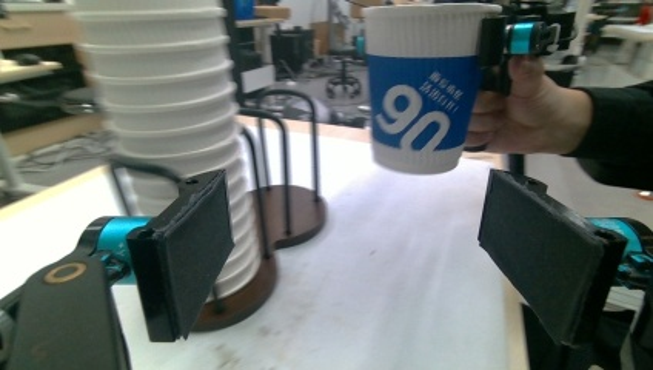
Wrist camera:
the spot at pixel <20, 141> / the spot at pixel <20, 219> distance (m): 2.346
range to the spot at pixel <148, 150> (m): 0.192
camera depth of the spot at pixel <156, 262> (m): 0.067
measured depth of the spot at pixel <368, 279> (m): 0.288
the spot at pixel <624, 124> z-depth (m): 0.289
closer to viewer the spot at pixel <20, 219> vs the spot at pixel <439, 322>: spot at pixel <439, 322>
